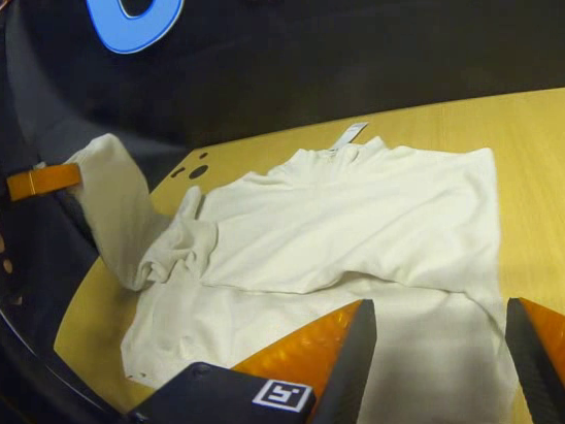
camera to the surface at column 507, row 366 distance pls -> About 0.183 meters.
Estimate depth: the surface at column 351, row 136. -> About 0.601 meters.
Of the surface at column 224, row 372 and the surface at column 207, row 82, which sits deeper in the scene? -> The surface at column 207, row 82.
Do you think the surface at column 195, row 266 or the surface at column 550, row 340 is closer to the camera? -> The surface at column 550, row 340.
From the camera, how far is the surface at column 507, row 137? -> About 0.395 meters.
